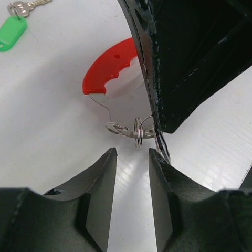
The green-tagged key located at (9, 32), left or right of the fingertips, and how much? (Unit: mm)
Should be 135 millimeters to the left.
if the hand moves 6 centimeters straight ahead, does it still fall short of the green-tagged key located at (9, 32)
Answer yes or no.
Yes
